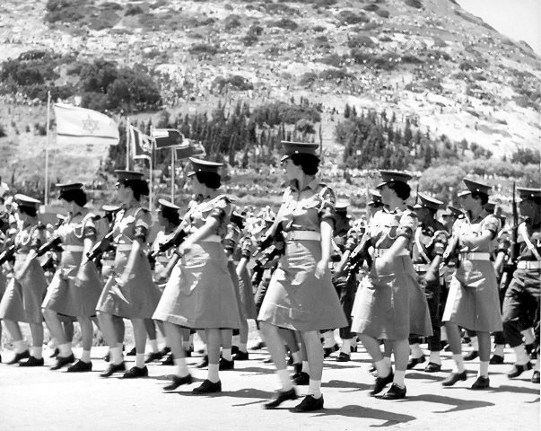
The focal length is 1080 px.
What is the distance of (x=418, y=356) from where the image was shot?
11820mm

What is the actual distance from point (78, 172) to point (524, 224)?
64781 mm

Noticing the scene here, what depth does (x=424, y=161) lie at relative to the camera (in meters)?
78.4

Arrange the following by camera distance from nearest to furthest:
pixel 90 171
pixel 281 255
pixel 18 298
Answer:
pixel 281 255 < pixel 18 298 < pixel 90 171

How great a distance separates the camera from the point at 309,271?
8258mm

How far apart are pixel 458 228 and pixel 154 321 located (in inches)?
158

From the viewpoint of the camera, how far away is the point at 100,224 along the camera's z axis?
1133cm

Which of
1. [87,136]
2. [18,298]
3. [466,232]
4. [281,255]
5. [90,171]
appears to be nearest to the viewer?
[281,255]

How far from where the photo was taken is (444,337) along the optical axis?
14.5 meters

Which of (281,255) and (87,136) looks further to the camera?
(87,136)

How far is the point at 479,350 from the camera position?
990 centimetres

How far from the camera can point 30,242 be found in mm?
12039

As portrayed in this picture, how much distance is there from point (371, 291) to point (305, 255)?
1.08m

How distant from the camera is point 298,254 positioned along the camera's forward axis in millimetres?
8312

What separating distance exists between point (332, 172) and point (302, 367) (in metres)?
60.9

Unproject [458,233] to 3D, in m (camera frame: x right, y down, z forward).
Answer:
(1.75, 0.17, 10.08)

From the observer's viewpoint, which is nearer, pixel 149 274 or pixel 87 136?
pixel 149 274

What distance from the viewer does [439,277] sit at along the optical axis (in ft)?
41.3

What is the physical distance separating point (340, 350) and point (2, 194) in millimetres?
7711

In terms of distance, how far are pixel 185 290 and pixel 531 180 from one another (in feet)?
191

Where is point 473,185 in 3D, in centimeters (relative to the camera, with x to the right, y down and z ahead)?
(186, -28, 989)

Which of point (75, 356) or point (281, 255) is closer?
point (281, 255)

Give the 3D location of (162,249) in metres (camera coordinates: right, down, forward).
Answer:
(-0.95, 0.30, 9.55)
